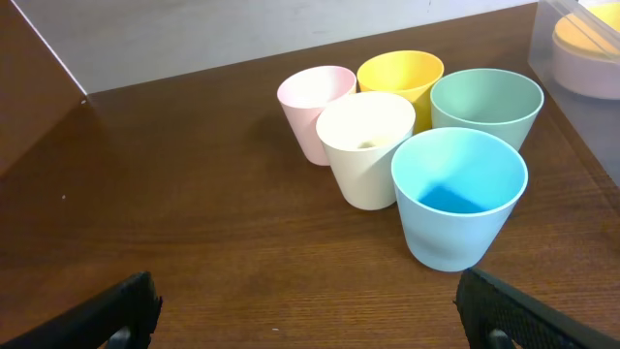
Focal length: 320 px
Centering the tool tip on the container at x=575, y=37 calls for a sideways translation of 24 centimetres to the right.
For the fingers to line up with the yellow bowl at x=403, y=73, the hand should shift 9 centimetres to the right.
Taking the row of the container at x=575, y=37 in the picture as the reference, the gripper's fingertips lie below it.
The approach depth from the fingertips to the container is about 25 centimetres.
